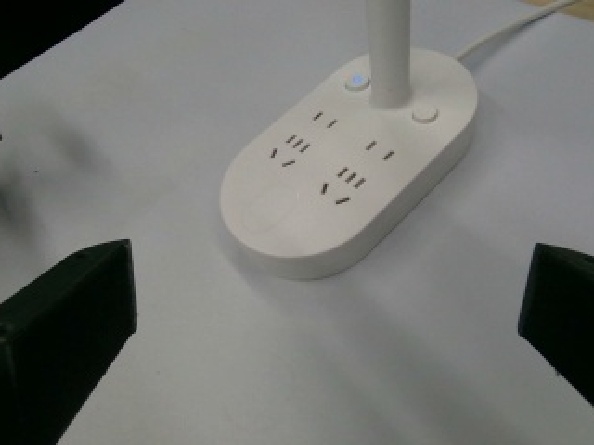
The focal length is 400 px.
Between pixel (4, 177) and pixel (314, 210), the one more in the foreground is pixel (314, 210).
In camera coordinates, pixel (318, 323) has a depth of 21.8 cm.
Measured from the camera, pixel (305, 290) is 23.0 cm away.
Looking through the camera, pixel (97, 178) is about 31.9 cm away.
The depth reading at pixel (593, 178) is 22.6 cm.
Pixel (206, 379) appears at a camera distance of 21.6 cm.
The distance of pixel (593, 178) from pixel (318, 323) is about 17.1 cm.
